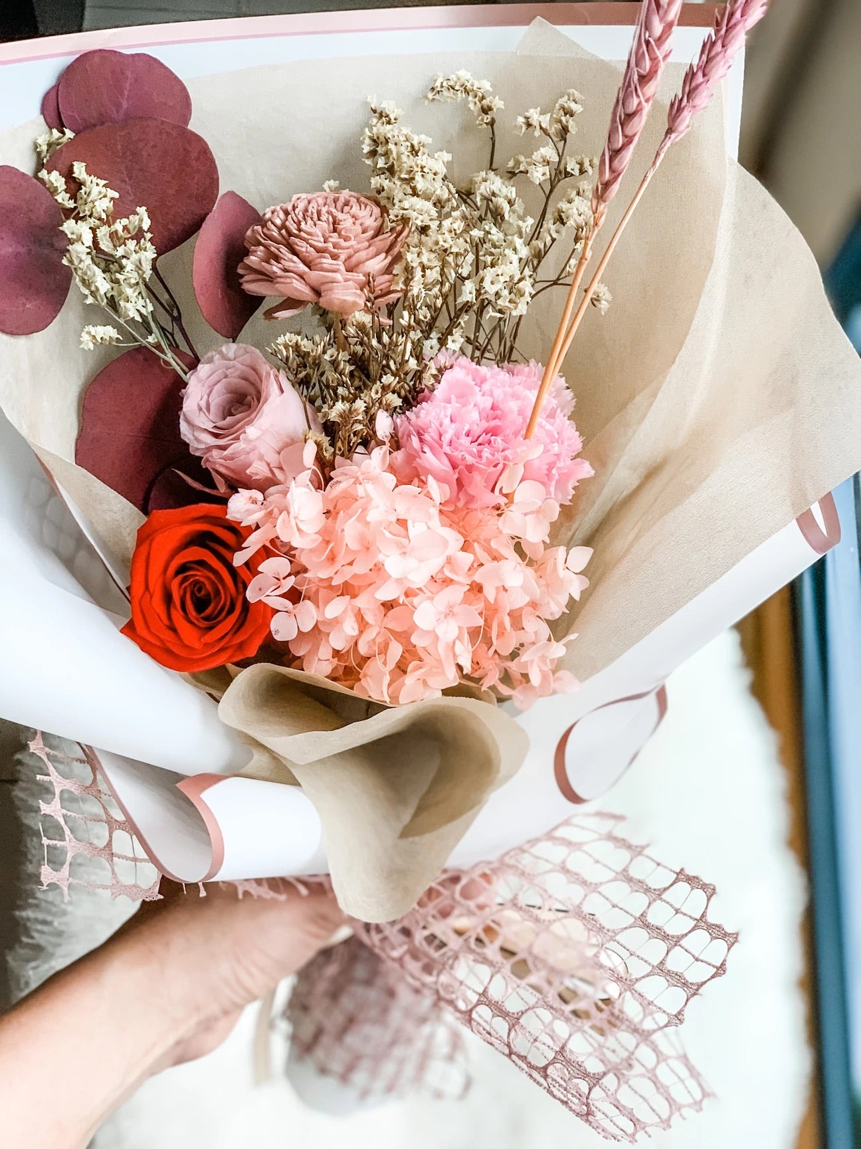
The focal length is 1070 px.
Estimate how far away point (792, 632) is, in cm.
55.7
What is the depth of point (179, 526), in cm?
34.8
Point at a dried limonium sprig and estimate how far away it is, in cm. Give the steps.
Pixel: (113, 263)
Edges: (47, 132), (183, 376)
Apparent size = sqrt((183 - 47)^2 + (376 - 132)^2) = 279 px
Real size ≈ 9.3 cm
Distance = focal length * real size / apparent size = 1070 * 9.3 / 279 = 35.7 cm
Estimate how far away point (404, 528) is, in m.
0.34
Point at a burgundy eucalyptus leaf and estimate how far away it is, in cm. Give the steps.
Pixel: (149, 173)
Edges: (75, 137), (212, 205)
Apparent size = sqrt((212 - 75)^2 + (205 - 137)^2) = 153 px
Real size ≈ 5.3 cm
Distance = focal length * real size / apparent size = 1070 * 5.3 / 153 = 37.1 cm
